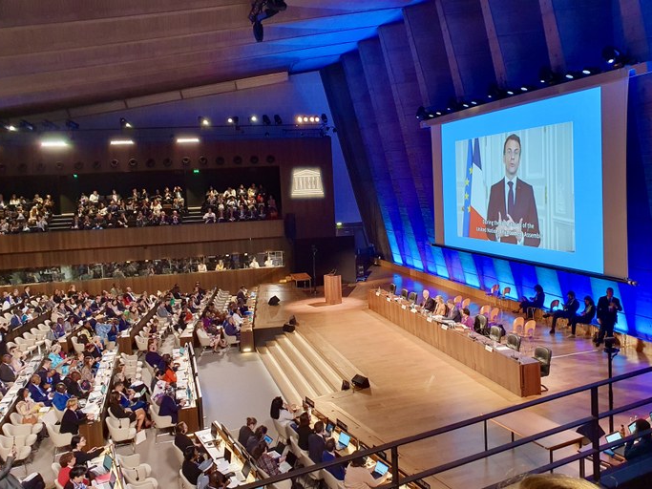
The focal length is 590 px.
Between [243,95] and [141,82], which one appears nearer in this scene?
[141,82]

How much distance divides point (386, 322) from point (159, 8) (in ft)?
27.9

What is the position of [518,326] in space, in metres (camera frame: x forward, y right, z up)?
(11.79, 3.87, -1.64)

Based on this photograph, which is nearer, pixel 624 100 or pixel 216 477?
pixel 216 477

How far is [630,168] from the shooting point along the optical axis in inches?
385

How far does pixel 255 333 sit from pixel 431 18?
357 inches

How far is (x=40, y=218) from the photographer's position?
71.3ft

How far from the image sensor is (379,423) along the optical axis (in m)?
8.32

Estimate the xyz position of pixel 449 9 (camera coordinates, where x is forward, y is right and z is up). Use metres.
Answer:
(13.53, 2.83, 5.41)

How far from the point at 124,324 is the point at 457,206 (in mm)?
9101

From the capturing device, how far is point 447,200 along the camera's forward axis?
15660 millimetres

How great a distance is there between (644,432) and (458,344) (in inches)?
311

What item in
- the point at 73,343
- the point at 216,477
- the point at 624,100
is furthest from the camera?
the point at 73,343

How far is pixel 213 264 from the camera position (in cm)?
2288

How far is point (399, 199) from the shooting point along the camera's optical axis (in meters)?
19.8

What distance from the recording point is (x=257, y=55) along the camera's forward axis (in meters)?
17.9

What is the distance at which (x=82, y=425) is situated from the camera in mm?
9367

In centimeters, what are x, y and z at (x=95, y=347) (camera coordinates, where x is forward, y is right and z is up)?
(1292, -498, -222)

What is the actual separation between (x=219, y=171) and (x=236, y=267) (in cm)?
487

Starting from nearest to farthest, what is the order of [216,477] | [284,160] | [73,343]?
[216,477], [73,343], [284,160]

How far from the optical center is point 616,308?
1026cm

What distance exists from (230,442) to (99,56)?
9416 millimetres

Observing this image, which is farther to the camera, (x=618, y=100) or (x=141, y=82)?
(x=141, y=82)
